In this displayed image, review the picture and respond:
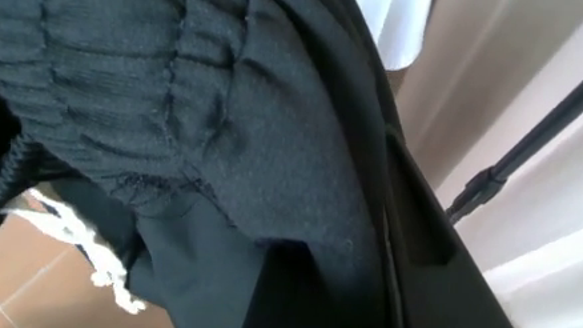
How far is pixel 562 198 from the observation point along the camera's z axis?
72.0 cm

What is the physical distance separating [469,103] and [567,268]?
42.9 centimetres

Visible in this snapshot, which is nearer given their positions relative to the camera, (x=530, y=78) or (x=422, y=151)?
(x=530, y=78)

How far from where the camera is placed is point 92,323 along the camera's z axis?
3.725ft

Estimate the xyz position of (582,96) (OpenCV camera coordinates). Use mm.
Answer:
(241, -55, 339)

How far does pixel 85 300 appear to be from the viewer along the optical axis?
1158 mm

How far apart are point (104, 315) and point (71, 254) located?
197mm

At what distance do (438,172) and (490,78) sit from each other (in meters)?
0.262

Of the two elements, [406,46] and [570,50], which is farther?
[406,46]

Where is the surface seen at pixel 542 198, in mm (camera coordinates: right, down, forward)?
(462, 63, 768)

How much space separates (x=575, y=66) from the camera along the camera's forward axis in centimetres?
51.7

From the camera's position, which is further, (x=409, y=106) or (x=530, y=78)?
(x=409, y=106)

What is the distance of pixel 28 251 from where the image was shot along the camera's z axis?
3.933ft

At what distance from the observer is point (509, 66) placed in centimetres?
62.5

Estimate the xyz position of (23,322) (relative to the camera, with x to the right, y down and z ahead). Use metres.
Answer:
(-0.666, 0.392, 1.118)

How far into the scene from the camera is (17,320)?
111.9cm

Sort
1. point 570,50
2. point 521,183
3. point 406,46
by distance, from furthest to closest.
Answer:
point 521,183, point 406,46, point 570,50

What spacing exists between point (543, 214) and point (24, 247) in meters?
1.266

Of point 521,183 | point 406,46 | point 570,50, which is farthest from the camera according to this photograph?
point 521,183

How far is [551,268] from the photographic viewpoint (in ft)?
2.917

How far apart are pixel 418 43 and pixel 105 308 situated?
40.11 inches

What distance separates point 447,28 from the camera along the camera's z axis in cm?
64.5

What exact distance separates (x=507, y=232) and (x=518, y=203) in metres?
0.081
